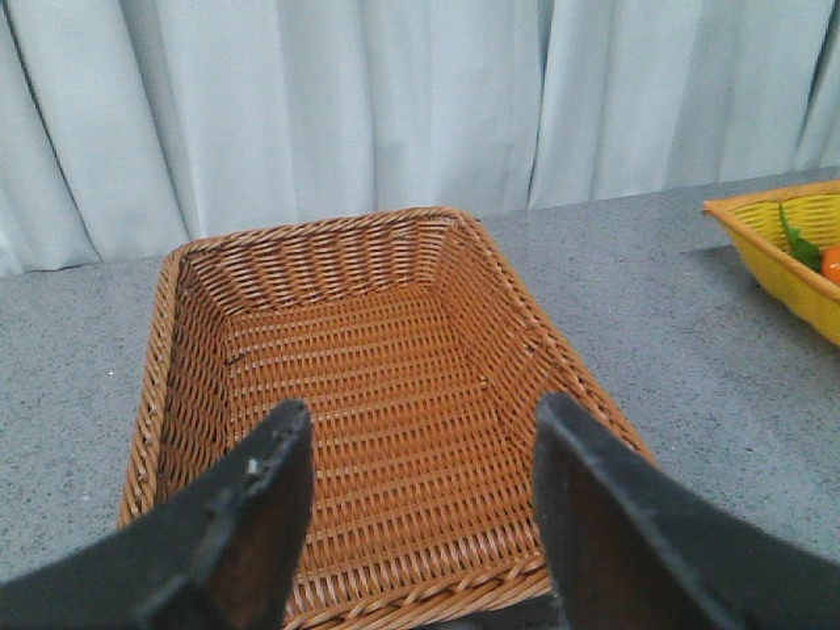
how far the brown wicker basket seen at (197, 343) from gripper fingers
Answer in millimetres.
Approx. 353 millimetres.
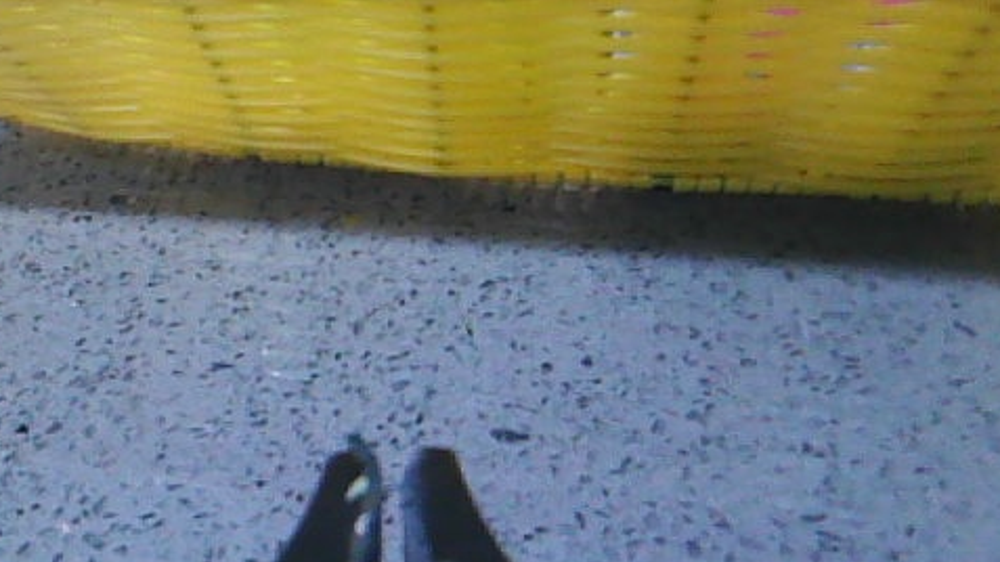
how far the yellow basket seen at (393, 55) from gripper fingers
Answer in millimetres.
Approx. 96 millimetres.
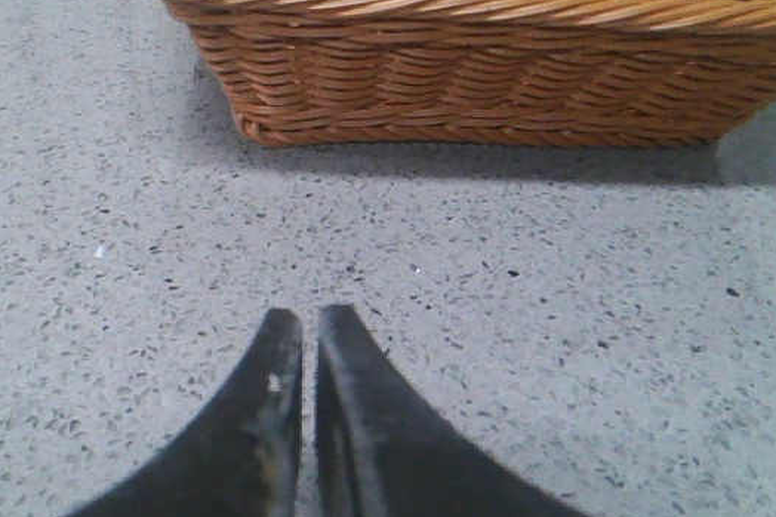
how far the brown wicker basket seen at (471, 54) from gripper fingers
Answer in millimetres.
Approx. 115 millimetres.
